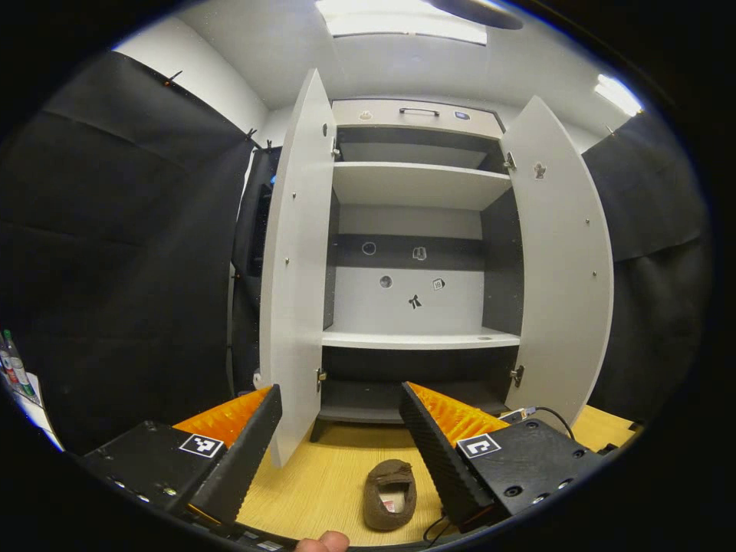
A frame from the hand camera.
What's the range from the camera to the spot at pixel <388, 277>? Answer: 79.1 centimetres
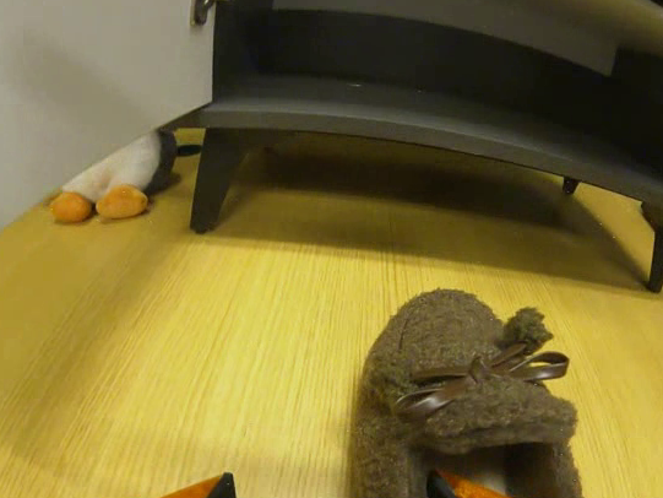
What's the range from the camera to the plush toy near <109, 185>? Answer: 33.0 centimetres
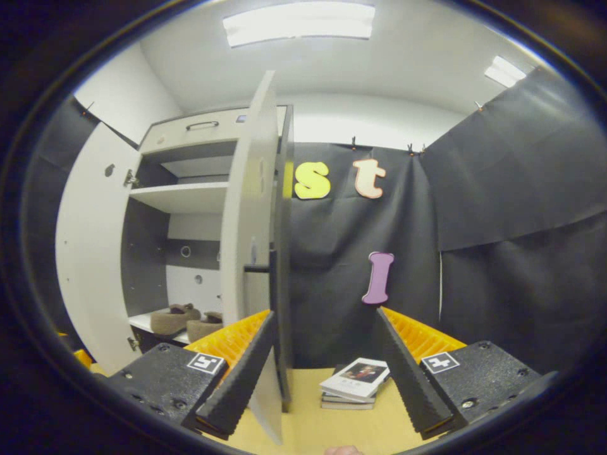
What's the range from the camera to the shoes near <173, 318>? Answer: 38.3 centimetres
